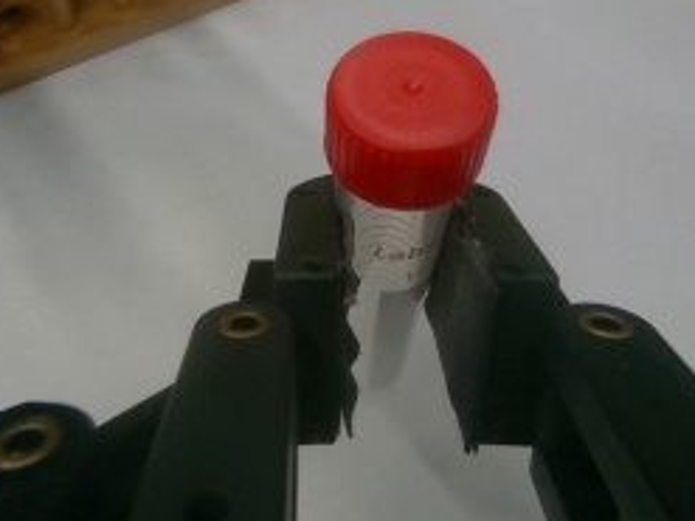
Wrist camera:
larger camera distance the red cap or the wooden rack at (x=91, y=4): the wooden rack
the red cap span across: 2 centimeters
